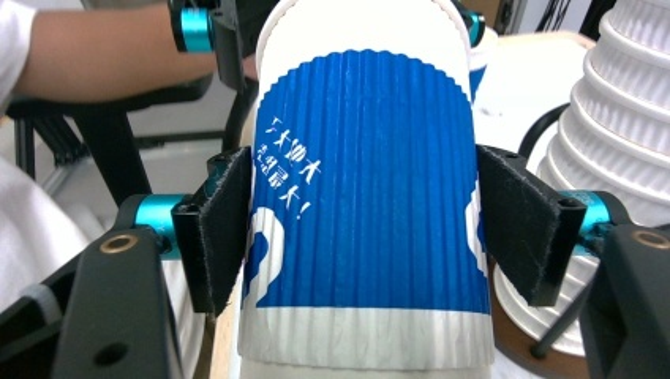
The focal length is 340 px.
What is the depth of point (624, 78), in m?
0.117
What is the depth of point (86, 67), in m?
0.343
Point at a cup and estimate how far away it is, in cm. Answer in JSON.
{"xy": [367, 213], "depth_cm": 6.7}
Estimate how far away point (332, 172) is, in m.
0.070
